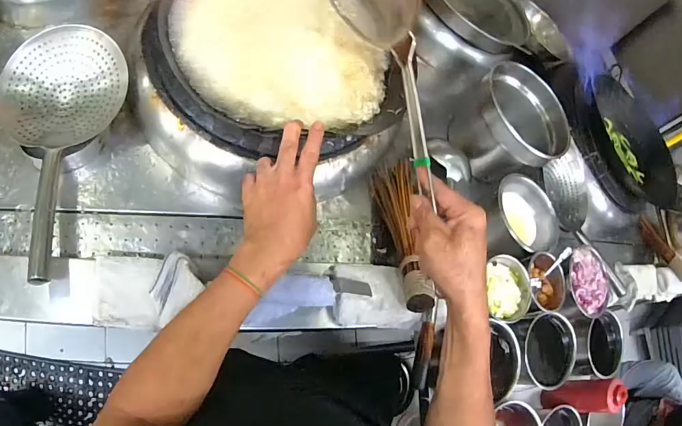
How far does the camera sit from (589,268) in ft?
2.479

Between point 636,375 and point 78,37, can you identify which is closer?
point 78,37

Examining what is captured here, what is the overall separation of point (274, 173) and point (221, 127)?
19.3 centimetres

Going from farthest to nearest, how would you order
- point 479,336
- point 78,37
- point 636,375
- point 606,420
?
point 636,375 → point 606,420 → point 78,37 → point 479,336

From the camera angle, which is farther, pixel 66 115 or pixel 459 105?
pixel 459 105

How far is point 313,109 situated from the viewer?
0.603 m

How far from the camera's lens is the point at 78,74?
603mm

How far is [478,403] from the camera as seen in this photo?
1.318 feet

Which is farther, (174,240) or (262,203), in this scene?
(174,240)

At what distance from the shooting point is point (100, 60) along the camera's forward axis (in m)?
0.601

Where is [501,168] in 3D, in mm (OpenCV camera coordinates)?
(341, -97, 851)

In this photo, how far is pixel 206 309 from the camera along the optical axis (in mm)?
411

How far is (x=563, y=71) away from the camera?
113.3cm

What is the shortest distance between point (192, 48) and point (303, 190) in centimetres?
29.9

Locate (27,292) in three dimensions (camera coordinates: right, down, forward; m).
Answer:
(-0.448, 0.107, 0.477)

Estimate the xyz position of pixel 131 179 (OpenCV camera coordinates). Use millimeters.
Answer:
(-342, -59, 637)

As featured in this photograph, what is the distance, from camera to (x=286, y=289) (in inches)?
23.32

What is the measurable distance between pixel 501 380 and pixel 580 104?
75.4 cm

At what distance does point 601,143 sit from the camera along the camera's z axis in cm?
97.0

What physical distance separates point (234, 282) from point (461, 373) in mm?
257

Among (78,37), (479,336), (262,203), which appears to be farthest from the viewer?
(78,37)

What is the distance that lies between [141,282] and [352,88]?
1.407 feet

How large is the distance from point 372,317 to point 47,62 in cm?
69.9
